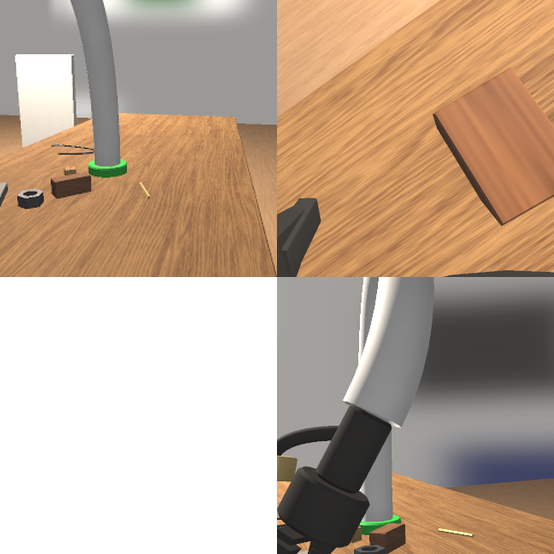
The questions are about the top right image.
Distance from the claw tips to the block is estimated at 3.6 centimetres.
